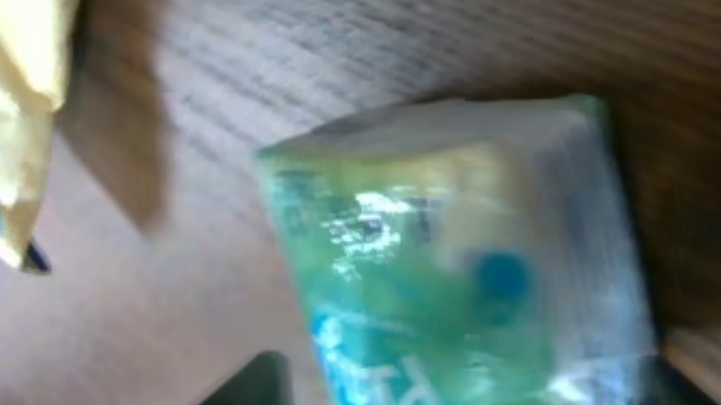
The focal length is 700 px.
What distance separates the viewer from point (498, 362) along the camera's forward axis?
0.085 metres

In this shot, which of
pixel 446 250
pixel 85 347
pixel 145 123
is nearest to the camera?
pixel 446 250

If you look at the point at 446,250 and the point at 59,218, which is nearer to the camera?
the point at 446,250

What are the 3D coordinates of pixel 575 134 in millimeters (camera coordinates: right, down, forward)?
(28, -9, 89)

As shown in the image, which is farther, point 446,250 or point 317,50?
point 317,50

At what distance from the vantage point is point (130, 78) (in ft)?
0.586

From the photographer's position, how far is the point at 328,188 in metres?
0.089

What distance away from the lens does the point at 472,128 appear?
9.0cm

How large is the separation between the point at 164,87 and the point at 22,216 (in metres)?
0.056

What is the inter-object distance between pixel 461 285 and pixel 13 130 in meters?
0.137

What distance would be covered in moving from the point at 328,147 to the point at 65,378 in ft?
0.785

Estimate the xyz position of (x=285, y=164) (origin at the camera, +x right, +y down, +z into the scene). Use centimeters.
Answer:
(-0.9, -0.5, 9.3)

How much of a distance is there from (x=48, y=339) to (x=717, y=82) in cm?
27.3

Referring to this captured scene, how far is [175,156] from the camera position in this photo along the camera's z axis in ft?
0.584

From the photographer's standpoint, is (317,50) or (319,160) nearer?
(319,160)

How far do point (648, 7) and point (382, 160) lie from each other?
40mm

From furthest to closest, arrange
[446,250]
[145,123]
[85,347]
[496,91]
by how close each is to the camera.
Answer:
[85,347] → [145,123] → [496,91] → [446,250]

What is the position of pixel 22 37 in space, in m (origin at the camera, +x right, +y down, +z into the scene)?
(-0.075, -0.038, 0.166)

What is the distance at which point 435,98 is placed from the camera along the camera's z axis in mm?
115

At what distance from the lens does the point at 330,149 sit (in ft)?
0.299

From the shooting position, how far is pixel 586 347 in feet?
0.285

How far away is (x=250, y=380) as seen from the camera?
3.42 inches

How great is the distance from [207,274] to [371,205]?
0.368 feet
